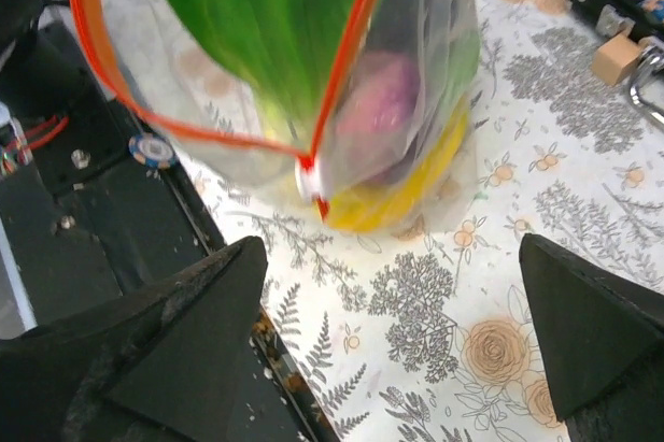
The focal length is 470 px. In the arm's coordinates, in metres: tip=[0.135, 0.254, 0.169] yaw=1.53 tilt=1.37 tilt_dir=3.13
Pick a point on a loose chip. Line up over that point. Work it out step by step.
Loose chip: pixel (152, 150)
Where the gripper would land: (421, 341)
Gap right in the picture ≈ -0.220 m
Gap up in the picture ≈ 0.155 m
Picture right, in the arm's axes = (cos(yaw), sin(yaw)) = (cos(1.53), sin(1.53)) = (0.041, 0.999)
Picture up, in the arm's axes = (-sin(yaw), cos(yaw)) = (-0.999, 0.041)
Move = gap right × picture right + gap up × picture up = -0.220 × (0.041, 0.999) + 0.155 × (-0.999, 0.041) = (-0.164, -0.213) m
Target = tip + move = (0.135, 0.254) + (-0.164, -0.213) = (-0.029, 0.041) m
Distance to move = √((-0.164)² + (-0.213)²) = 0.269 m
Lined up already (within 0.02 m)? 0.269 ≥ 0.02, so no
